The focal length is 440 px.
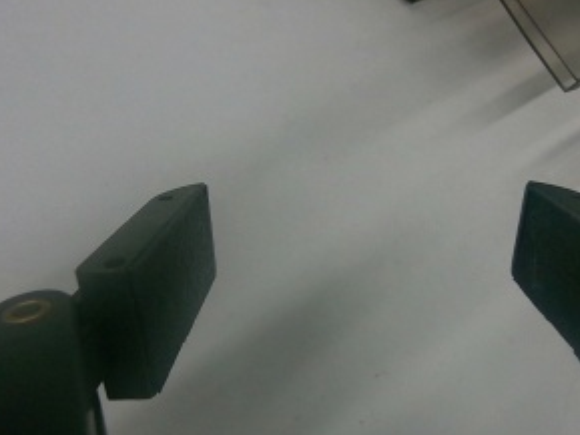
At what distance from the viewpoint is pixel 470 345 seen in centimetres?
14.3

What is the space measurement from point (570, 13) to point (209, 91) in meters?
0.177

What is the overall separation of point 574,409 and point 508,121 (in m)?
0.113

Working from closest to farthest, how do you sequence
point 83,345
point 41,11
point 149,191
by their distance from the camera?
1. point 83,345
2. point 149,191
3. point 41,11

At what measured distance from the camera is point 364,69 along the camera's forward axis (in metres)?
0.179

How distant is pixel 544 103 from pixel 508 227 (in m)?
0.064

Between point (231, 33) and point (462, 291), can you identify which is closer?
point (462, 291)

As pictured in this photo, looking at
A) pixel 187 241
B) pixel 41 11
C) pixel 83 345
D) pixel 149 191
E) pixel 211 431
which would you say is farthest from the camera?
pixel 41 11

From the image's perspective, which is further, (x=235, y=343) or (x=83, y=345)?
(x=235, y=343)

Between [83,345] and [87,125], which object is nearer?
[83,345]

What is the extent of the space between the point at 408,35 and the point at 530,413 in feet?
0.514

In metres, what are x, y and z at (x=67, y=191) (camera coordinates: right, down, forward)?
(-0.074, -0.009, 0.154)

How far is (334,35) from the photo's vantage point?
0.184 metres

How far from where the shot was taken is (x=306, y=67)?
0.177m

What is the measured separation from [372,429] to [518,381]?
5.3 centimetres

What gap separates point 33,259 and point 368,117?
4.97 inches

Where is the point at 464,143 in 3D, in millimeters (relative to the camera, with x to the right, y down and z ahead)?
(71, -30, 170)

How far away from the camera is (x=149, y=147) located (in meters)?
0.161

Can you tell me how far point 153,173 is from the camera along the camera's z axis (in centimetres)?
15.8

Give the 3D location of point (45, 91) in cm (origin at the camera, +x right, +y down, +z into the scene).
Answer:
(-8.7, -4.5, 16.6)

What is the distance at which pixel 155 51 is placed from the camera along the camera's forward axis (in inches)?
6.89

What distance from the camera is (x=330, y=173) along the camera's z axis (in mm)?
162

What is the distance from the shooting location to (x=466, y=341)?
0.470ft
